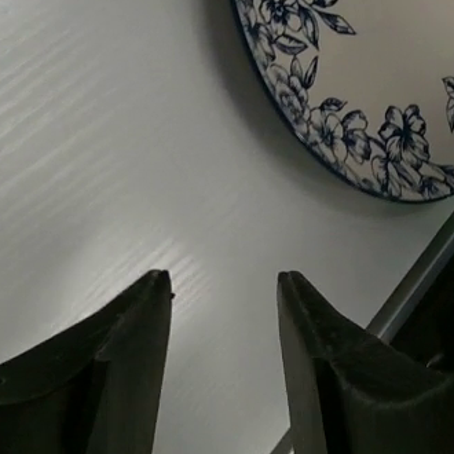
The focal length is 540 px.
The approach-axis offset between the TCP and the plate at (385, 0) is 17.8cm.
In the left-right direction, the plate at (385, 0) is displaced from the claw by 8.0cm to the right.
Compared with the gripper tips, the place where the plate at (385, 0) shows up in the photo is higher.
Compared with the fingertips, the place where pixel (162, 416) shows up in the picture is lower.
